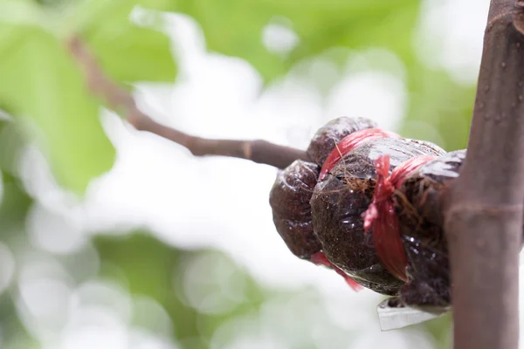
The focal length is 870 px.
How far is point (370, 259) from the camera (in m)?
0.265
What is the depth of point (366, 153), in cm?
27.2
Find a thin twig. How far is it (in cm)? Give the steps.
Position in the image: (170, 133)
Endpoints: (67, 46), (308, 160)
Apparent span = sqrt((308 - 67)**2 + (160 - 46)**2) = 267 px
Physical span ~ 11.0 cm
Distance from the camera = focal length * physical span / apparent span = 870 * 11.0 / 267 = 35.8 cm
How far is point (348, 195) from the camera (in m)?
0.266
